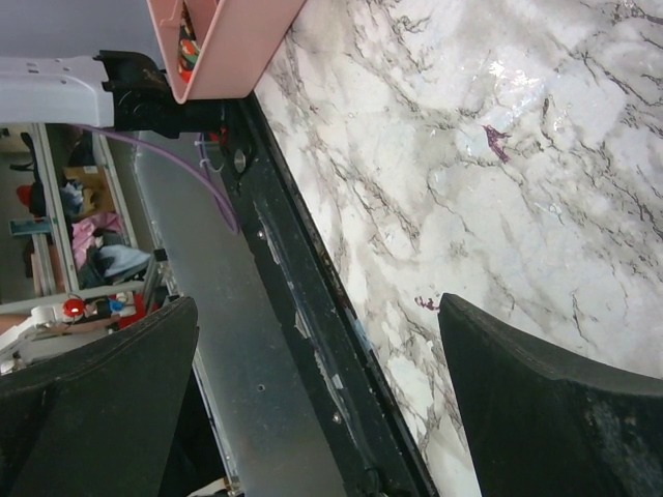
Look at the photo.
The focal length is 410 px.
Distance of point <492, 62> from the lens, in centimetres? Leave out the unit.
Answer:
25
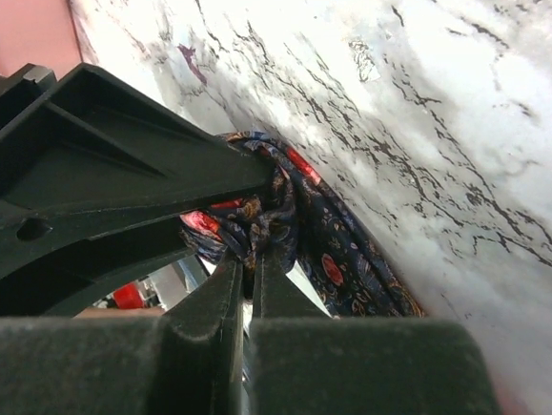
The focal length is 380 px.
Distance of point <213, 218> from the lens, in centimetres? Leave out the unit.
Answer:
13
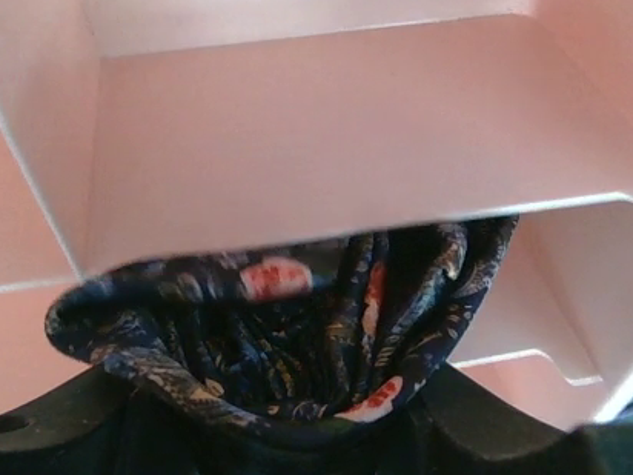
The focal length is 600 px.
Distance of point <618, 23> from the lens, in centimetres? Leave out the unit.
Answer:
13
